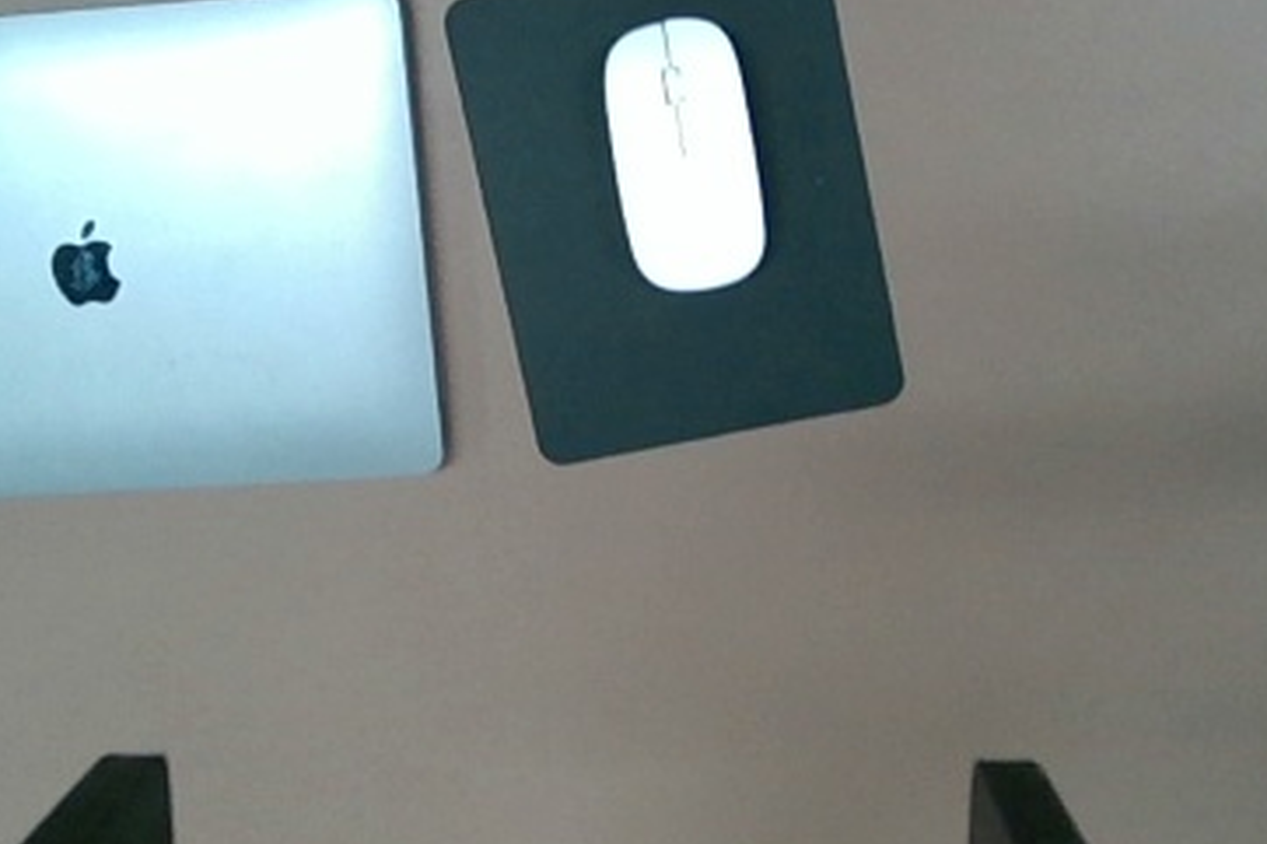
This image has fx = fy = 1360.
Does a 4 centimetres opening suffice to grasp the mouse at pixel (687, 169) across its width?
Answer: No.
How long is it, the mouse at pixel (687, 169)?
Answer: Approximately 113 millimetres.
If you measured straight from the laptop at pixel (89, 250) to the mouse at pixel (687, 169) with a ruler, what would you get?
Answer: Approximately 265 millimetres.
